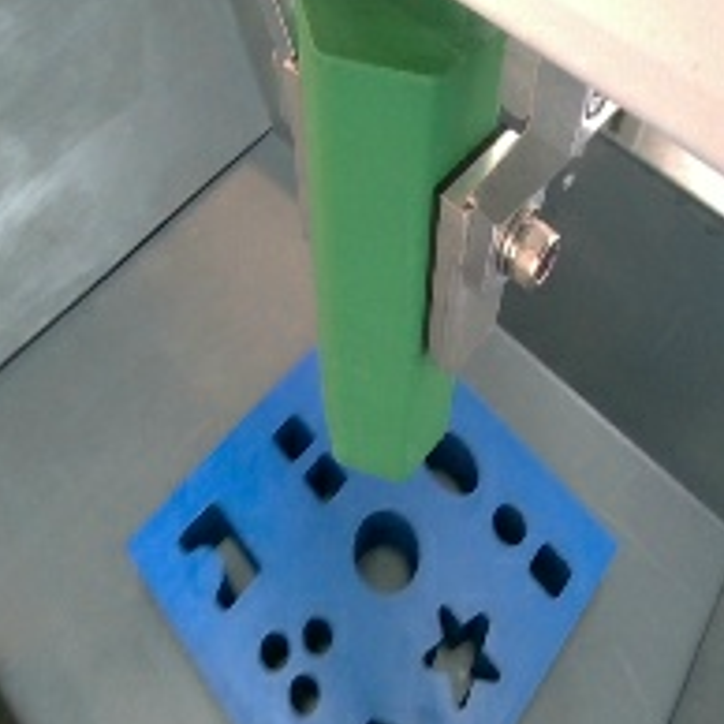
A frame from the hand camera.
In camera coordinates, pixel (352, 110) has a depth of 10.2 cm.
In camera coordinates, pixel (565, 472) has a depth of 44.6 cm.
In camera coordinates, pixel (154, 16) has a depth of 53.4 cm.
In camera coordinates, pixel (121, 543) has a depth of 42.0 cm.
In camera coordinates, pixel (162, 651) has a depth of 38.9 cm.
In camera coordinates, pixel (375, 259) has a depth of 12.0 cm.
